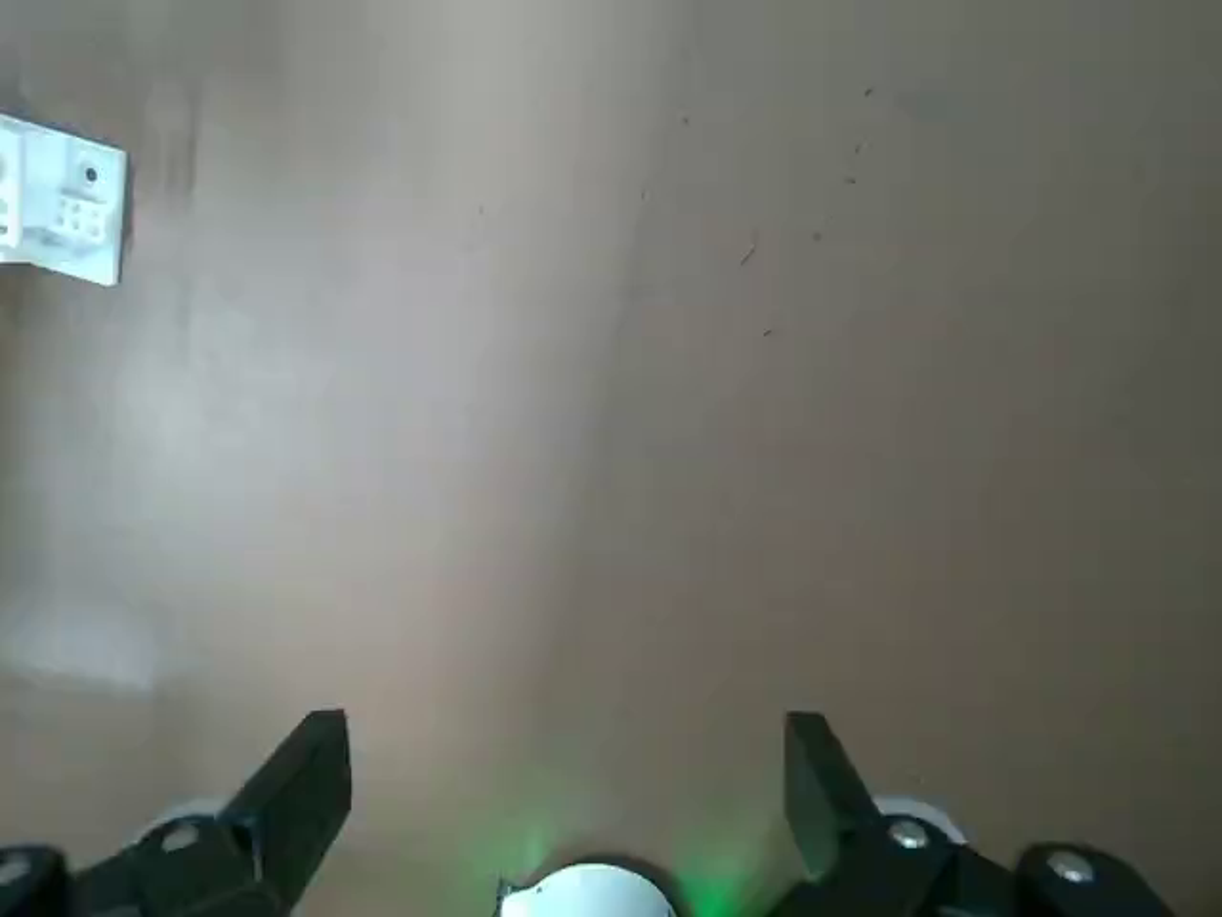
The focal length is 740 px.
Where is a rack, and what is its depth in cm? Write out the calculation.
Position in the image: (60, 218)
Edges: (53, 271), (66, 132)
Size in the image = sqrt((66 - 53)^2 + (271 - 132)^2) = 140 px
Physical size: about 10.0 cm
Distance from the camera = focal length * physical size / size in the image = 740 * 10.0 / 140 = 52.9 cm
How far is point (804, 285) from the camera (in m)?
0.529
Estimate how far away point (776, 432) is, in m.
0.561
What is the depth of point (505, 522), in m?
0.596
